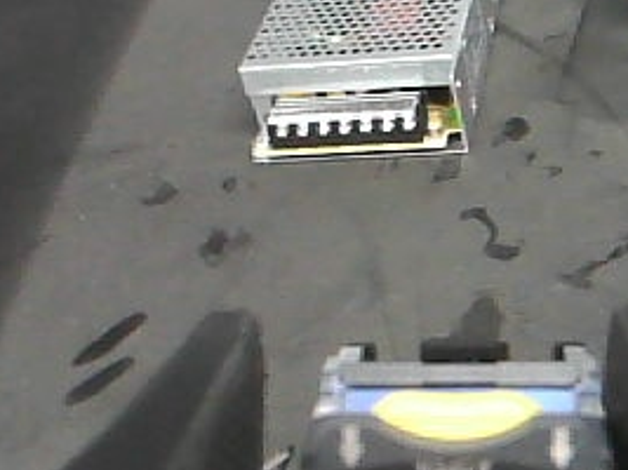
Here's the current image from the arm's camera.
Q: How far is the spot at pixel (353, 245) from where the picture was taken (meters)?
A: 0.459 meters
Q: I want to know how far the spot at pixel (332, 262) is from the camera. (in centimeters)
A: 45.5 centimeters
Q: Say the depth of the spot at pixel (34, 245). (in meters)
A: 0.515 meters
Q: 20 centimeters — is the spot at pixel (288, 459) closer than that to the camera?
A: no
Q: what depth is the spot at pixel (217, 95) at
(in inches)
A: 22.4 inches
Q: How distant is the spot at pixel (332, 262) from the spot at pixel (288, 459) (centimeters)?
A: 9.1 centimeters
